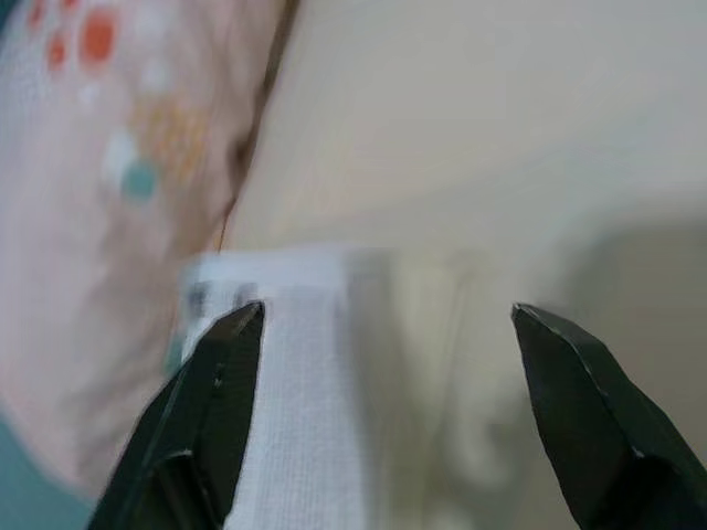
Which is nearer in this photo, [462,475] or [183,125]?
[462,475]

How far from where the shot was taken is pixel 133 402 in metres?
0.316

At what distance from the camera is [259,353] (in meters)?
0.104

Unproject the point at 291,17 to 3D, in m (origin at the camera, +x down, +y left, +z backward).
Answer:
(-0.210, 0.054, -0.386)

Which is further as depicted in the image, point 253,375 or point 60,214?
point 60,214

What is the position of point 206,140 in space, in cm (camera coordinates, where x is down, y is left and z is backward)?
(-8.8, 10.9, -33.1)

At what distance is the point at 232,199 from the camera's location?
0.367m

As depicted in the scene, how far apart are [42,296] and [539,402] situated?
1.015 ft

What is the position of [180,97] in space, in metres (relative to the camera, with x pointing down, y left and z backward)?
(-0.114, 0.121, -0.315)

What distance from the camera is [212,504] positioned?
0.073m

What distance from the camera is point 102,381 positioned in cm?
30.3

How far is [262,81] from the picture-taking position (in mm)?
372

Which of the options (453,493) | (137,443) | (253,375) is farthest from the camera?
(453,493)

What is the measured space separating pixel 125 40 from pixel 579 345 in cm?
32.8

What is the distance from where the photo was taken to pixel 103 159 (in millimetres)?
296

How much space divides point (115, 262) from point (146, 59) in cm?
13.9

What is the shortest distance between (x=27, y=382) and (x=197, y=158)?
18.7 cm

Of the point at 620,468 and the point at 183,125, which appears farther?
the point at 183,125

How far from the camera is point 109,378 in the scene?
0.305m

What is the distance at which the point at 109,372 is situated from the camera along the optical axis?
305mm

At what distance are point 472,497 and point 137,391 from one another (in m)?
0.266

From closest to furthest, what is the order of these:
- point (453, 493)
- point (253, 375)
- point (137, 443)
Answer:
point (137, 443) < point (253, 375) < point (453, 493)
